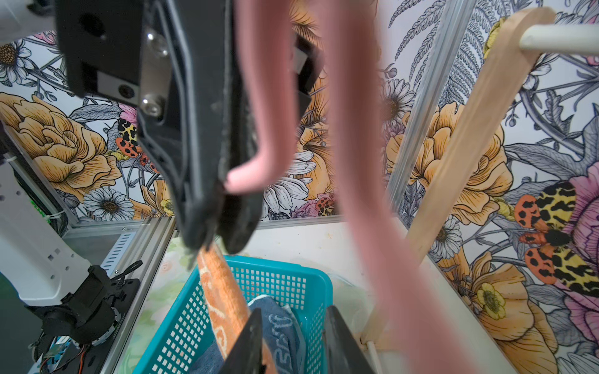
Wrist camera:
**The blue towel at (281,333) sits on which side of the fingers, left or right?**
left

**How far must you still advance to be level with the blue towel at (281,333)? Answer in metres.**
0.174 m

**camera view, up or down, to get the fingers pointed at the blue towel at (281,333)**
down

